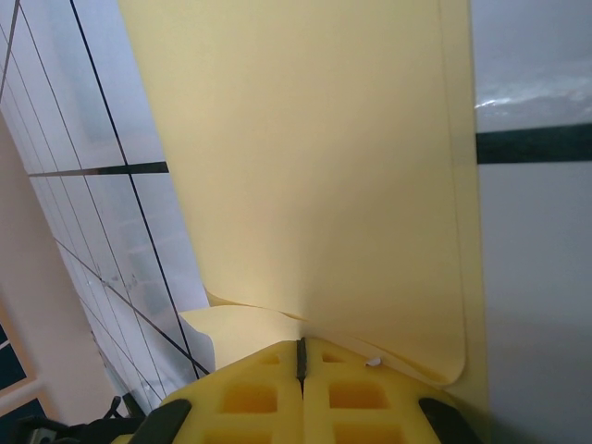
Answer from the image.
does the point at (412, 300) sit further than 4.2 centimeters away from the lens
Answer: Yep
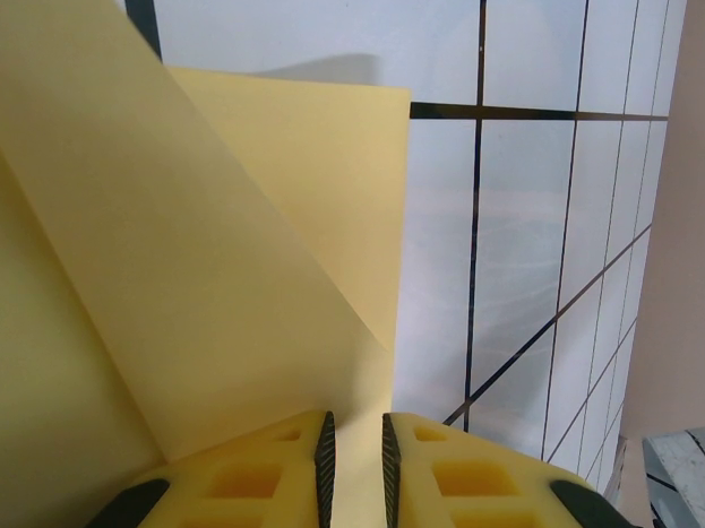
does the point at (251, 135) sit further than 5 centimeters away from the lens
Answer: Yep
